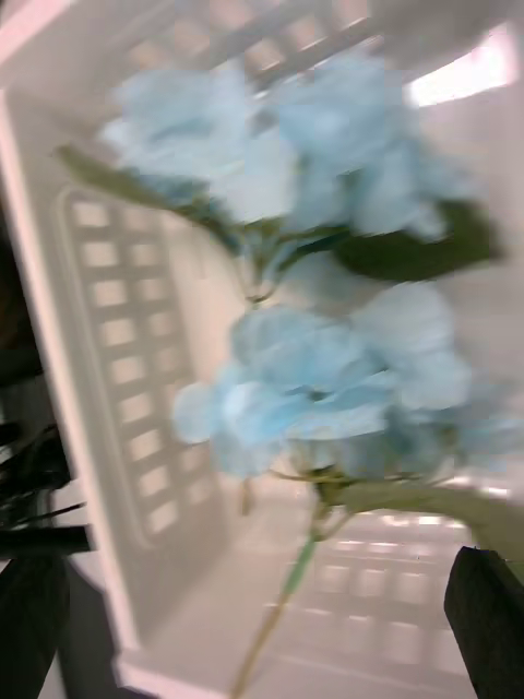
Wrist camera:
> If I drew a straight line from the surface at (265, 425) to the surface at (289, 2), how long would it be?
Approx. 204 millimeters.
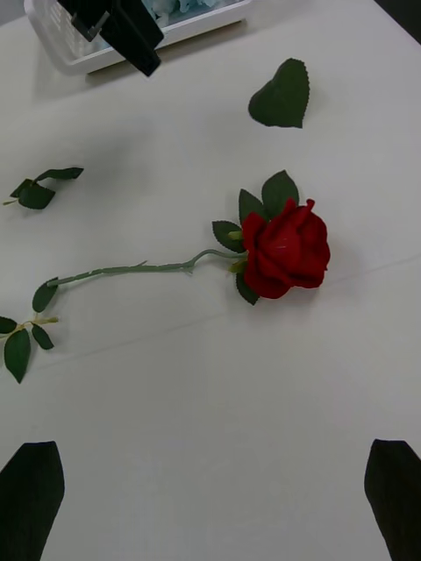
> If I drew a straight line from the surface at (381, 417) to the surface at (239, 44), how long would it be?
Approx. 589 millimeters.
